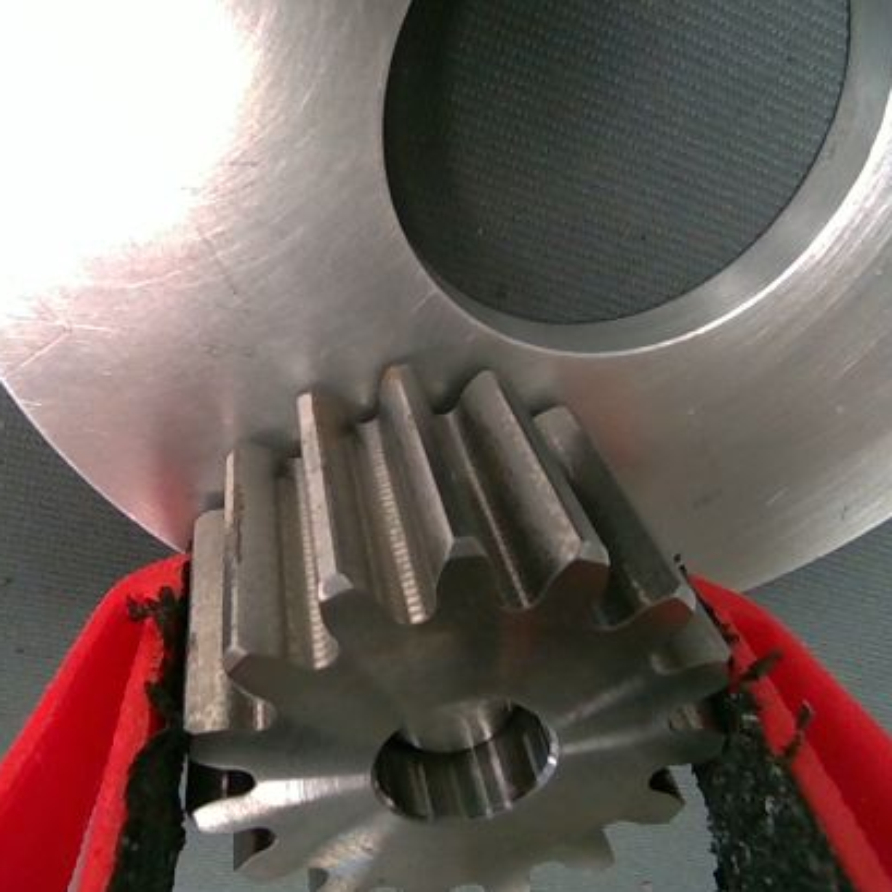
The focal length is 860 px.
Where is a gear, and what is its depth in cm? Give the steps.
Position in the image: (452, 674)
Edges: (190, 635), (718, 635)
Span in the image = 718 - 190 = 528 px
Actual span ~ 4.7 cm
Distance from the camera = focal length * actual span / span in the image = 860 * 4.7 / 528 = 7.7 cm
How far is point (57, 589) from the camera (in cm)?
11.1
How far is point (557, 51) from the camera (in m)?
0.085
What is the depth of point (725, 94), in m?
0.089
